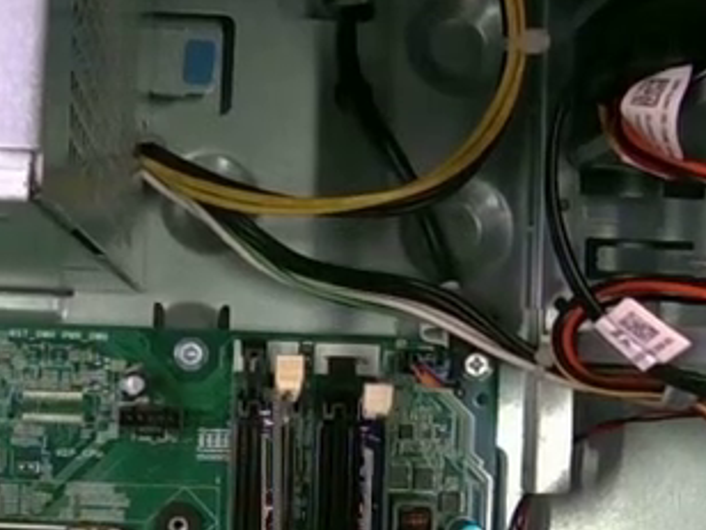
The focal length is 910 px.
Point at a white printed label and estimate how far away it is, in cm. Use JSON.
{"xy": [645, 340], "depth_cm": 16.1}
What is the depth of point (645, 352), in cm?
16.8
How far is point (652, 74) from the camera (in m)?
0.178
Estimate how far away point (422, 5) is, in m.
0.244
